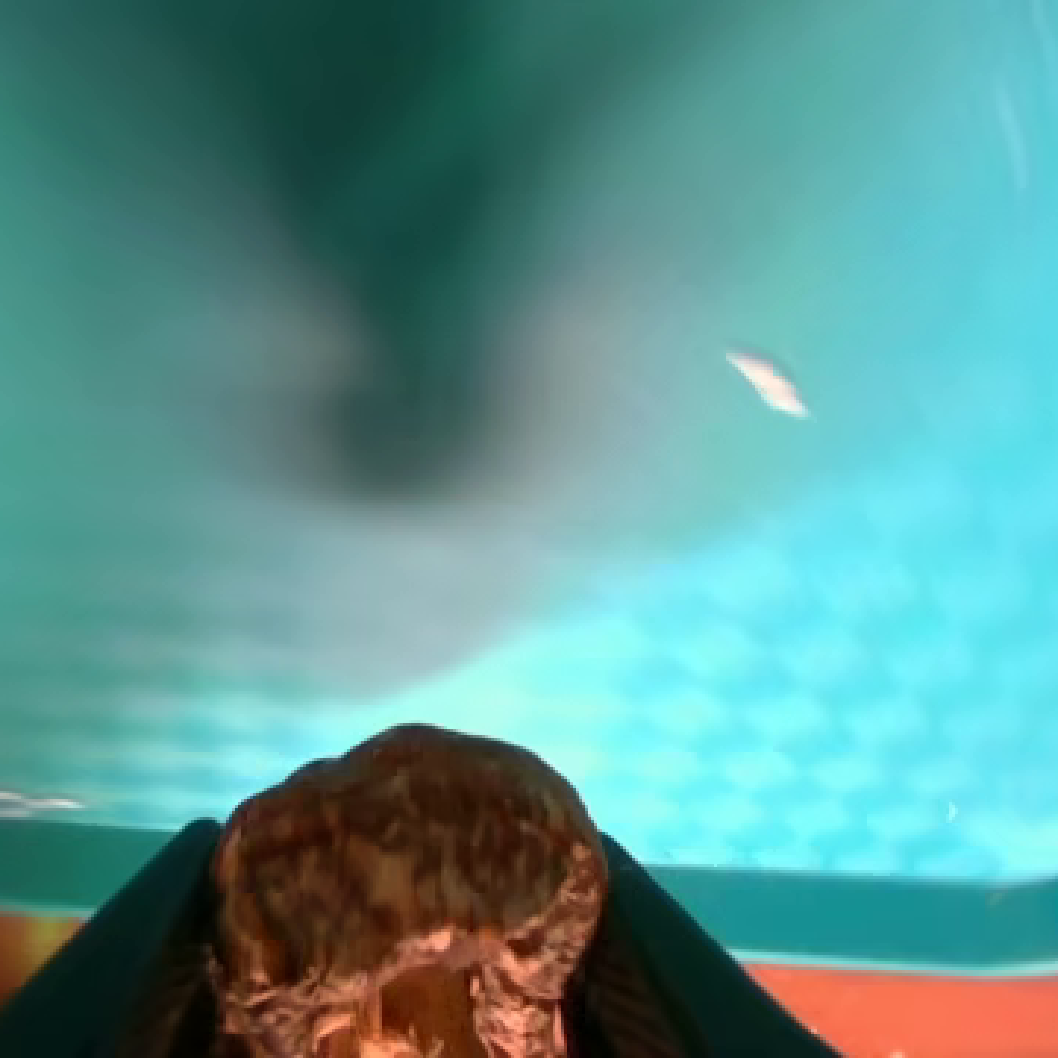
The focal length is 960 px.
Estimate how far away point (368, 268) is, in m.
0.11
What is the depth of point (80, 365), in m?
0.12
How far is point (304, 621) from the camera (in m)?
0.15
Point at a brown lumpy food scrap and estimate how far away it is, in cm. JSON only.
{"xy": [412, 862], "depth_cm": 7.3}
